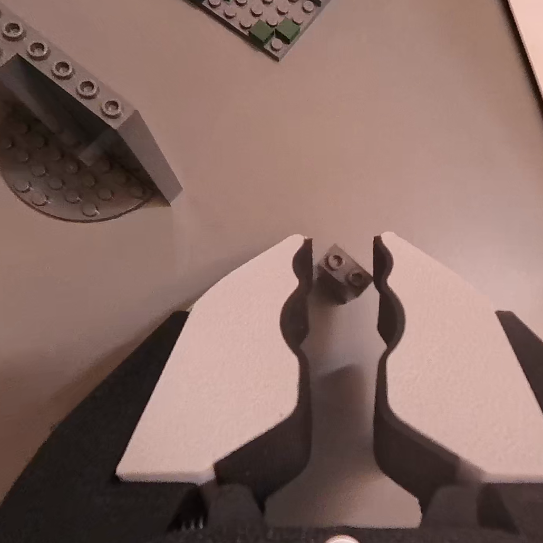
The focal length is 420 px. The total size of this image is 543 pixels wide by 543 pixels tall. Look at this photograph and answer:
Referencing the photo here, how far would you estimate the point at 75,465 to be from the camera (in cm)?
7.0

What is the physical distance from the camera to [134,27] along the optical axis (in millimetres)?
192

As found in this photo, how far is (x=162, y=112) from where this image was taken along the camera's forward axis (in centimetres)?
18.5

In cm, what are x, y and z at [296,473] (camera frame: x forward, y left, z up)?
(7.7, -0.5, -3.6)

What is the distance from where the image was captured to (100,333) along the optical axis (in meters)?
0.171

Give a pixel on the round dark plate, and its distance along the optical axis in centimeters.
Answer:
[56, 177], 17.7 centimeters

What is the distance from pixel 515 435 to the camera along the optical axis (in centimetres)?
6.3

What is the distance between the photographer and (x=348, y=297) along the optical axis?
16.0cm

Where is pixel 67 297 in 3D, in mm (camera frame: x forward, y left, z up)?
(173, 73, -9)

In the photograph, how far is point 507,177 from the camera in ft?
0.581

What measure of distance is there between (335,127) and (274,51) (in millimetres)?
42

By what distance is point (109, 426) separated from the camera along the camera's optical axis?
0.247 feet
